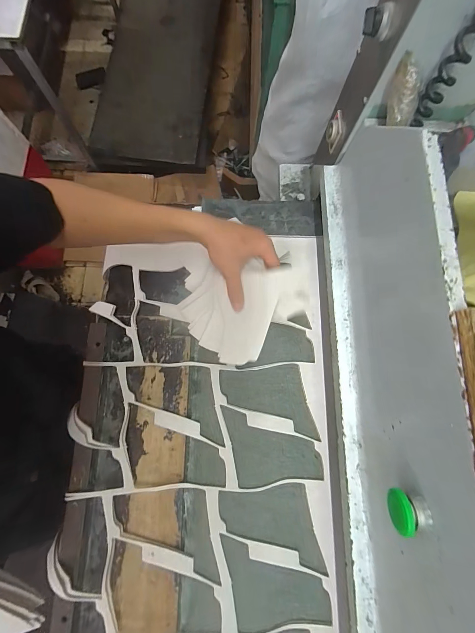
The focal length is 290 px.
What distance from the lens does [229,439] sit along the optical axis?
1.651ft

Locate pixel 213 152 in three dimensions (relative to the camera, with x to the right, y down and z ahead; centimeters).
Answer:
(-15.5, -107.6, 180.7)

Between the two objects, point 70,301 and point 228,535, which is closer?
point 228,535

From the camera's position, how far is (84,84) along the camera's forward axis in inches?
76.07

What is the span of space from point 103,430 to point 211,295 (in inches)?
11.71

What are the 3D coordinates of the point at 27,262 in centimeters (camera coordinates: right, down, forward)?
(-113.8, -30.6, 154.2)

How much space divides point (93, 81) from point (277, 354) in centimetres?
247.7

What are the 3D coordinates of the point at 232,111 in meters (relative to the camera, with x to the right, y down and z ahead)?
(-0.037, -1.407, 1.875)

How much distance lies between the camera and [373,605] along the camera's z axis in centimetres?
38.4

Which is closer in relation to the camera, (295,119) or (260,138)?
(295,119)

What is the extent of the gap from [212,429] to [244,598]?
245 mm

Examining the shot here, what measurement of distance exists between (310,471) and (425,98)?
568mm

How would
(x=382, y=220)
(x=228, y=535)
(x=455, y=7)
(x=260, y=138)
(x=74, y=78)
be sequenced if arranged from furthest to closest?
(x=74, y=78) → (x=260, y=138) → (x=382, y=220) → (x=228, y=535) → (x=455, y=7)

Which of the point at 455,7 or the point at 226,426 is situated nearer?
the point at 455,7

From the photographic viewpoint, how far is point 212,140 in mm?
1940

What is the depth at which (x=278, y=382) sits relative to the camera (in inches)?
20.78

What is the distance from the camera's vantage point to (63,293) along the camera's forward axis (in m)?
1.600

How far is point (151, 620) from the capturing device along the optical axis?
1.507 ft

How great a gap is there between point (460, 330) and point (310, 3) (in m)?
0.801

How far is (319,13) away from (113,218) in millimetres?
687

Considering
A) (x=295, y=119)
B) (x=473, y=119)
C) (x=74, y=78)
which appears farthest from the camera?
(x=74, y=78)

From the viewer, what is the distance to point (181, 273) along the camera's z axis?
57.1cm

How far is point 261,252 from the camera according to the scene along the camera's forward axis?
0.410m
